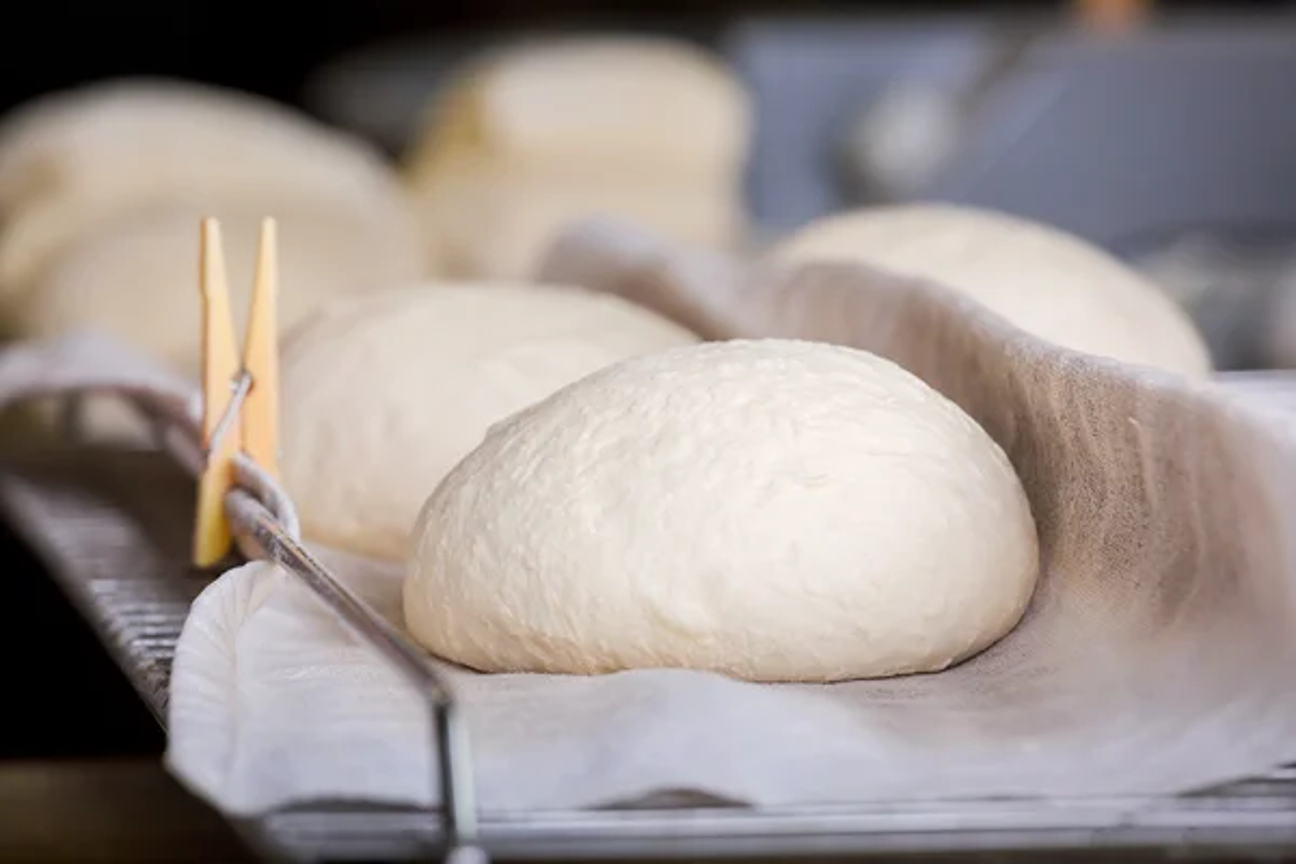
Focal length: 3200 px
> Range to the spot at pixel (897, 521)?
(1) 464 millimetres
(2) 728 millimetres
2
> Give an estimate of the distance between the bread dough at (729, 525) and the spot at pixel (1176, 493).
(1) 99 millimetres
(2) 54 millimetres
1
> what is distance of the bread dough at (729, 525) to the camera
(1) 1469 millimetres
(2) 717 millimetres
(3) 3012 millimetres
2
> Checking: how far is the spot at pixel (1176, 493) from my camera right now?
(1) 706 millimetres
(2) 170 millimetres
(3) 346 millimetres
1
